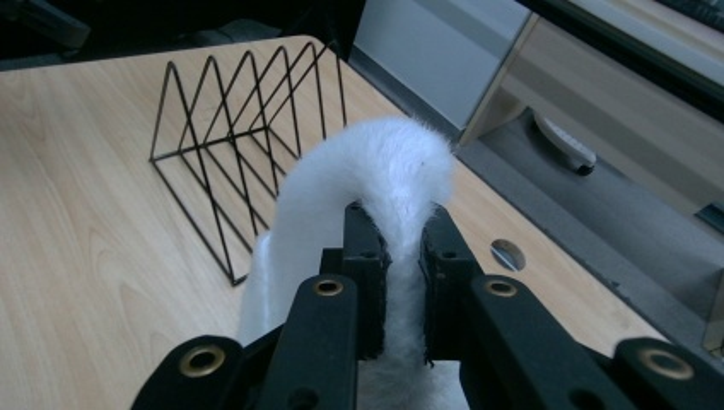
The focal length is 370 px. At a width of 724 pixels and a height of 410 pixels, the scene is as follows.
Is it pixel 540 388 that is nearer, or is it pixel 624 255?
pixel 540 388

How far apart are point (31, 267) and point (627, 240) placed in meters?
1.880

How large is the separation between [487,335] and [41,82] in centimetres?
61.3

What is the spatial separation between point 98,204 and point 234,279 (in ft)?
0.537

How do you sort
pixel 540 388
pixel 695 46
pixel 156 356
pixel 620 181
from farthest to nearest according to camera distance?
pixel 620 181 > pixel 695 46 > pixel 156 356 > pixel 540 388

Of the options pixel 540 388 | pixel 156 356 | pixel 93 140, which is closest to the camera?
pixel 540 388

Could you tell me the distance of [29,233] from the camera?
339 mm

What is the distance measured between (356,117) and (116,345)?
0.428m

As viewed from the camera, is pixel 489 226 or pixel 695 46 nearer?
pixel 489 226

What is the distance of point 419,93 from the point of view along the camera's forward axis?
173.3cm

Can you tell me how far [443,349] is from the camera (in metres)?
0.082

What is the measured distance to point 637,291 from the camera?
1.373 m

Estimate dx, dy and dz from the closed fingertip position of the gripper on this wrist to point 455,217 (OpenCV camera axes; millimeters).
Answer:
(117, 11, 385)

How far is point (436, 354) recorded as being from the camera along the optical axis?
3.24 inches

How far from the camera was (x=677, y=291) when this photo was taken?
1428 mm

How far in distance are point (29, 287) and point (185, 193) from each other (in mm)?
154

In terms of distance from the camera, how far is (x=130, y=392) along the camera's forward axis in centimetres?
28.0

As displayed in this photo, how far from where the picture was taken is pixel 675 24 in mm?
1046

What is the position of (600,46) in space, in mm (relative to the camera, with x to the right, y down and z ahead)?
(579, -382, 892)

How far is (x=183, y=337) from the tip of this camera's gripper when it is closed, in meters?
0.279

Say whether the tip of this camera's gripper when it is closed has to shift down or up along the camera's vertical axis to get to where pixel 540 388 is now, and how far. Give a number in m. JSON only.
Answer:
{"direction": "down", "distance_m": 0.017}

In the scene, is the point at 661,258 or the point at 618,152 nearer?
the point at 618,152

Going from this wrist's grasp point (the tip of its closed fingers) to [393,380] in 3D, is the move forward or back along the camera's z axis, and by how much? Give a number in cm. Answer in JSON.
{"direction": "back", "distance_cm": 2.3}

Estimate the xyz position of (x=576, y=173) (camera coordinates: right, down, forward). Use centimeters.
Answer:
(104.7, -15.2, 179.9)

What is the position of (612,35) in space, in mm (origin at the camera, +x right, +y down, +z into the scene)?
(592, -400, 868)

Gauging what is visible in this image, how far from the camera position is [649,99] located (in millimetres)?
1136

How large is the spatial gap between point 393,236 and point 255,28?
1977mm
